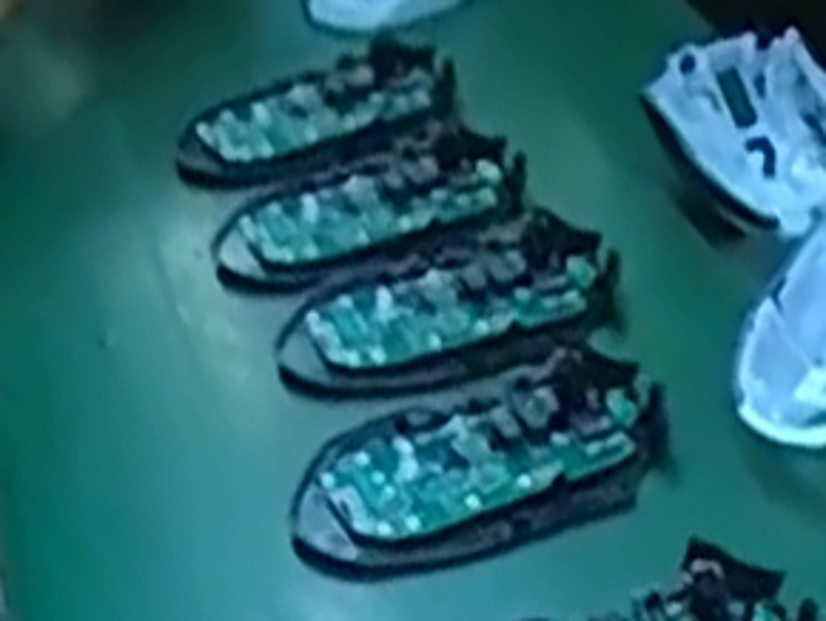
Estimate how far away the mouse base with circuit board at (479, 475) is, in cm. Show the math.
Endpoints: (290, 536), (663, 404)
Actual span ≈ 11.9 cm
Apparent span = √((663 − 290)² + (536 − 404)²) = 396 px
Focal length ≈ 1850 px
Depth = focal length × actual span / apparent span = 1850 × 11.9 / 396 = 55.6 cm
